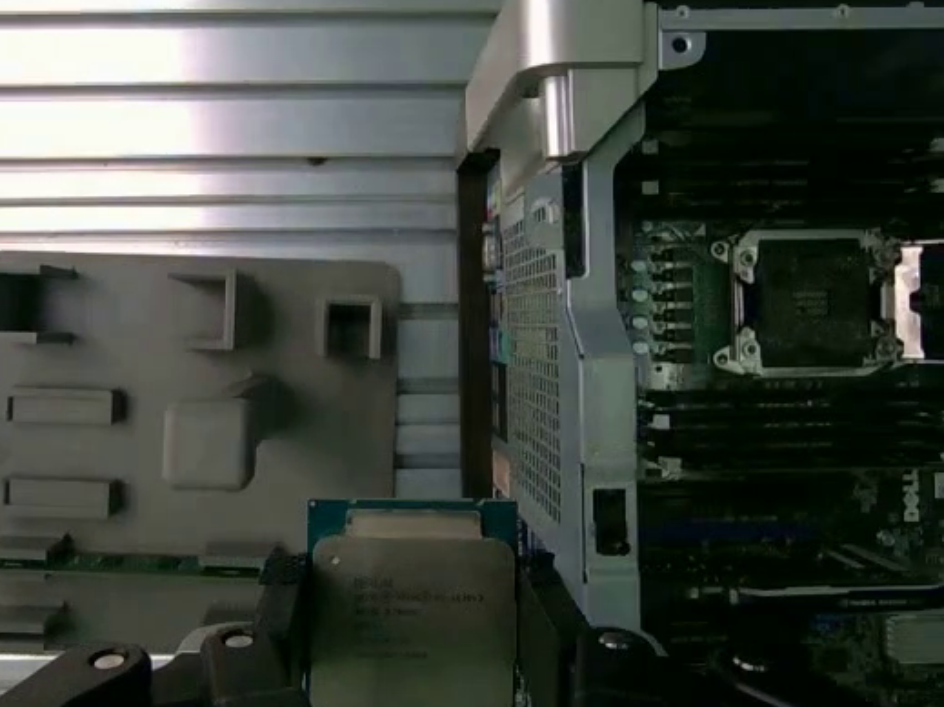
What gripper opening do I need for the empty black motherboard socket located at <810, 300>, in centimeters?

6.4 cm

So how far away from us is the empty black motherboard socket located at <810, 300> in this picture, in centimeters?

36.5 cm

Of the cpu located at <408, 626> and the grey plastic fixture plate located at <191, 458>, which is a longer way from the camera?

the grey plastic fixture plate

